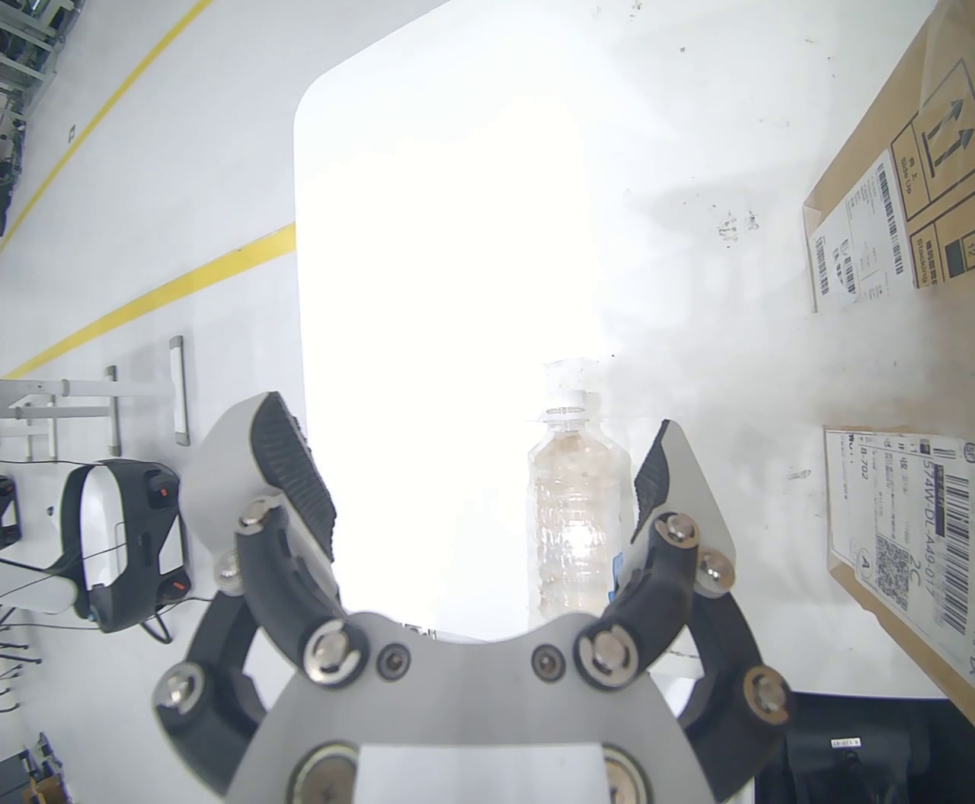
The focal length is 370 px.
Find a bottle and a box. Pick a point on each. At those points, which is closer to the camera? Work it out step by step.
Bottle: pixel (573, 506), depth ≈ 28.2 cm
Box: pixel (871, 473), depth ≈ 15.9 cm
Depths: 15.9 < 28.2
Closer: box
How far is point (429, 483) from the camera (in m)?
0.335
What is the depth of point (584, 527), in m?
0.279
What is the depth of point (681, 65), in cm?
24.0
